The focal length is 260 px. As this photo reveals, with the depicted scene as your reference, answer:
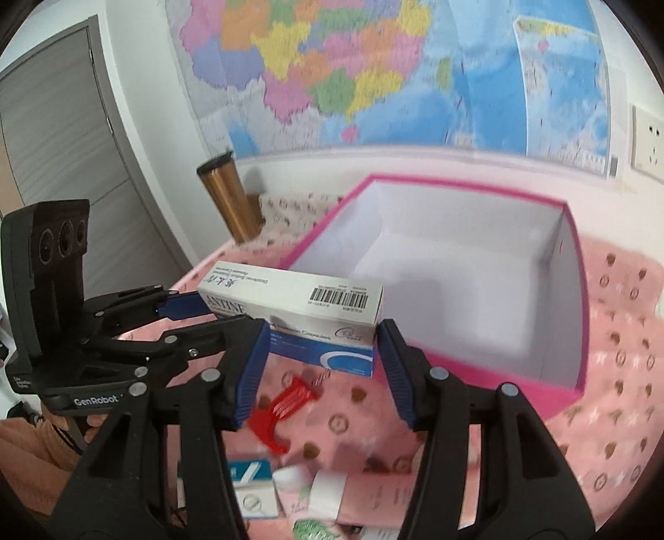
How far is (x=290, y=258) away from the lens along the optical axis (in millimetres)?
269

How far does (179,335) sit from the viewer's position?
0.368 feet

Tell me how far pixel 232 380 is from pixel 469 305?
28.3 cm

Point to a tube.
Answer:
(291,486)

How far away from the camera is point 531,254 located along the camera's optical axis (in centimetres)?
26.6

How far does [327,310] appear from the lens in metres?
0.12

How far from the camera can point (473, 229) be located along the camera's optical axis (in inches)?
12.21

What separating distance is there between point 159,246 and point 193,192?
561 millimetres

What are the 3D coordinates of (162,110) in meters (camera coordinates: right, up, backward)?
(-0.589, 0.557, -0.686)

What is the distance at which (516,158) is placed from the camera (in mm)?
239

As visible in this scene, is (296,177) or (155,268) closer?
(296,177)

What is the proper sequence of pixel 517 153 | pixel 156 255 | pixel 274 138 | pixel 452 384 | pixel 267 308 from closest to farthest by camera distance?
pixel 452 384
pixel 267 308
pixel 517 153
pixel 274 138
pixel 156 255

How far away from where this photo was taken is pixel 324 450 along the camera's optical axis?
192 mm

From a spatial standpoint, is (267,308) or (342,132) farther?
(342,132)

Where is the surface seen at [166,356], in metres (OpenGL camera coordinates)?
(-0.073, -0.045, -0.097)

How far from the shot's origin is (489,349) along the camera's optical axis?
0.22 meters

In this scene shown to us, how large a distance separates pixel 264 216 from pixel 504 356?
0.55 metres

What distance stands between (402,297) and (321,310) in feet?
0.72
